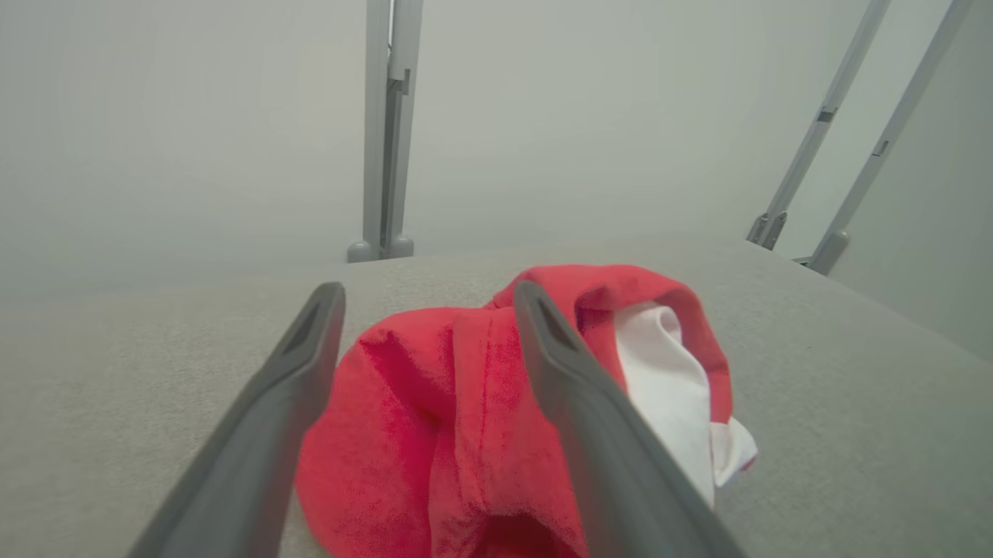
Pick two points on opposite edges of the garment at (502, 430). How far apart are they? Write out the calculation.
Actual span ≈ 20.1 cm
Edge pixels: (300, 500), (723, 355)
Span in pixels = √((723 - 300)² + (500 - 355)²) = 447 px
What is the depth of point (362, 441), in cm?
17.6
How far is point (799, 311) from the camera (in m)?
0.398
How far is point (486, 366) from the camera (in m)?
0.151
